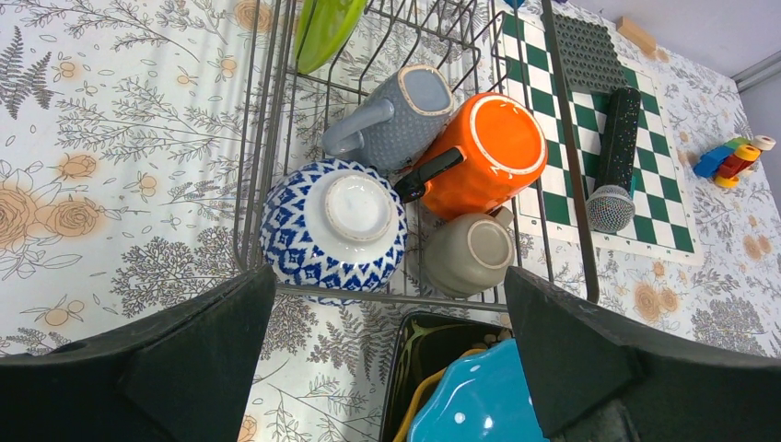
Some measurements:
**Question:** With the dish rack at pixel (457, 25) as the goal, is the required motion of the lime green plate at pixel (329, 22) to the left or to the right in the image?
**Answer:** Right.

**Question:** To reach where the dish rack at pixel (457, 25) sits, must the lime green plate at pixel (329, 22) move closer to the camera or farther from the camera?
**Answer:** Farther.

